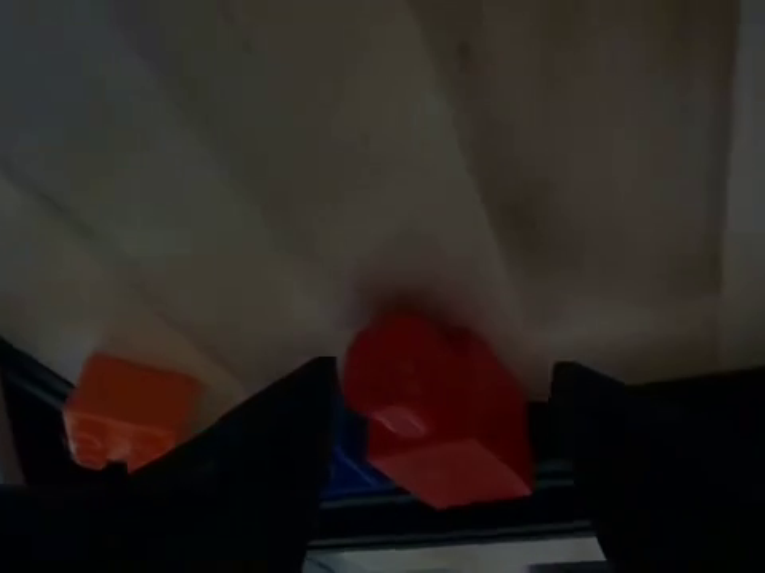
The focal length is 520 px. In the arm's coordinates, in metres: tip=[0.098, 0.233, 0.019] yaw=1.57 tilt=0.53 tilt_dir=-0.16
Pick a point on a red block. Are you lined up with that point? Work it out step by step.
Red block: at (429, 384)
Spot straight below the gripper: (453, 292)
Error right in the picture ≈ -0.004 m
Error up in the picture ≈ -0.008 m
Picture right, in the arm's axes = (cos(yaw), sin(yaw)) = (cos(1.57), sin(1.57)) = (0.001, 1.000)
Picture up, in the arm's axes = (-sin(yaw), cos(yaw)) = (-1.000, 0.001)
Move = error right × picture right + error up × picture up = -0.004 × (0.001, 1.000) + (-0.008) × (-1.000, 0.001) = (0.008, -0.004) m
Target = tip + move = (0.098, 0.233) + (0.008, -0.004) = (0.106, 0.229) m
Distance to move = √(0.008² + (-0.004)²) = 0.009 m
Lined up (within 0.02 m)? 0.009 < 0.02, so yes
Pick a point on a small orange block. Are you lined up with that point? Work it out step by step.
Small orange block: at (128, 408)
Spot straight below the gripper: (453, 292)
Error right in the picture ≈ -0.092 m
Error up in the picture ≈ -0.045 m
Picture right, in the arm's axes = (cos(yaw), sin(yaw)) = (cos(1.57), sin(1.57)) = (0.001, 1.000)
Picture up, in the arm's axes = (-sin(yaw), cos(yaw)) = (-1.000, 0.001)
Move = error right × picture right + error up × picture up = -0.092 × (0.001, 1.000) + (-0.045) × (-1.000, 0.001) = (0.045, -0.092) m
Target = tip + move = (0.098, 0.233) + (0.045, -0.092) = (0.143, 0.141) m
Distance to move = √(0.045² + (-0.092)²) = 0.102 m
Lined up (within 0.02 m)? 0.102 ≥ 0.02, so no
